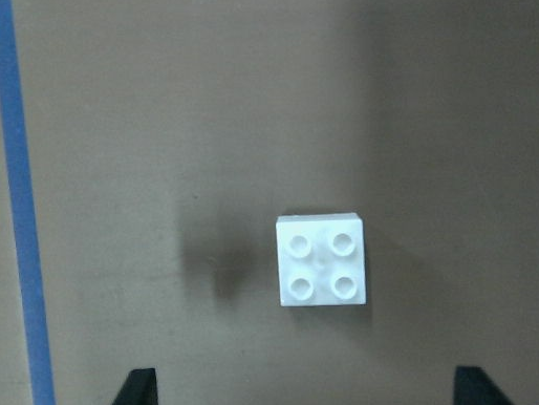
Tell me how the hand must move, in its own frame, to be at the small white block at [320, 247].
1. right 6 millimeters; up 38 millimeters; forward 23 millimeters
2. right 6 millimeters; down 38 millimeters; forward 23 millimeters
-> 1
